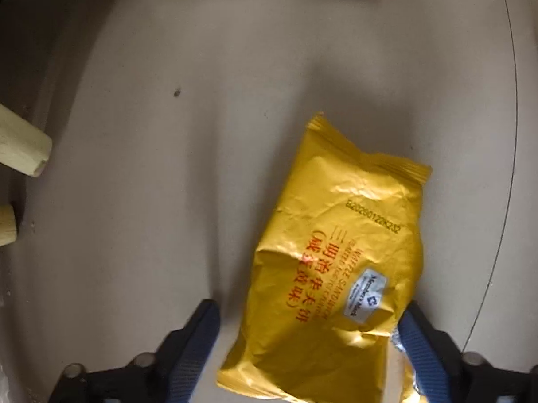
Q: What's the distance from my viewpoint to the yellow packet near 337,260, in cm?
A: 9.3 cm
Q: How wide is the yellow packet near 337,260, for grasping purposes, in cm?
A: 6.0 cm
